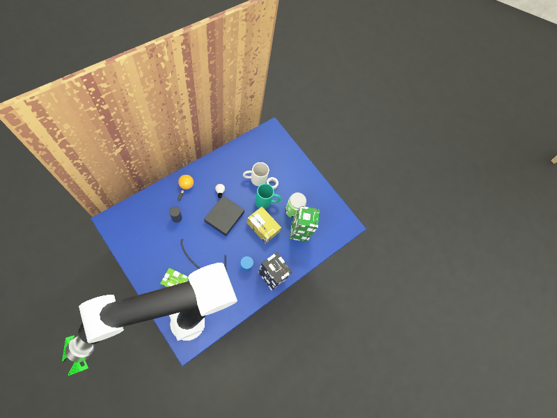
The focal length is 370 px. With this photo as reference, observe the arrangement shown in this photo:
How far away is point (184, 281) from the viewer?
1.373 m

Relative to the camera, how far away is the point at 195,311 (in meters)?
0.995

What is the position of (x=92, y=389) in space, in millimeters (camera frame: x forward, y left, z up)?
(1817, 908, -878)

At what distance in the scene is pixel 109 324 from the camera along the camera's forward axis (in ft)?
3.164

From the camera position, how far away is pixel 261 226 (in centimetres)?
145.3

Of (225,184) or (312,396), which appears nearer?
(225,184)

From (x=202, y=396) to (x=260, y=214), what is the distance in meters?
1.049

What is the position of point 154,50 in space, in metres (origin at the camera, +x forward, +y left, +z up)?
(1.102, 0.366, 0.469)

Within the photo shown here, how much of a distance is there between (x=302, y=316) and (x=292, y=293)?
0.136m

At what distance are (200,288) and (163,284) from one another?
1.819ft

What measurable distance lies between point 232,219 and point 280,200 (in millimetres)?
207

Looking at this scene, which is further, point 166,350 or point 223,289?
point 166,350

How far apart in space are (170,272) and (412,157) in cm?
188.4

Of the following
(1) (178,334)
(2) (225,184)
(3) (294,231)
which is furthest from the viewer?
(2) (225,184)

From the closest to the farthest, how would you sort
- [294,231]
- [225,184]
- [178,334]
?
[178,334] < [294,231] < [225,184]

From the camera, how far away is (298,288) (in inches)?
84.09

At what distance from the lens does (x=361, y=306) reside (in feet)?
7.042

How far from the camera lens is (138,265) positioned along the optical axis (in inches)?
54.97

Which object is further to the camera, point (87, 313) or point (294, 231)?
point (294, 231)

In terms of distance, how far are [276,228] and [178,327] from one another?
505 millimetres

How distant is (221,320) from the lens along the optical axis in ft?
4.481

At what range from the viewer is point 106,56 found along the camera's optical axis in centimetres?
252.9

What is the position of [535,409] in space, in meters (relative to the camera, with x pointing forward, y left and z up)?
(2.071, -1.430, -1.117)
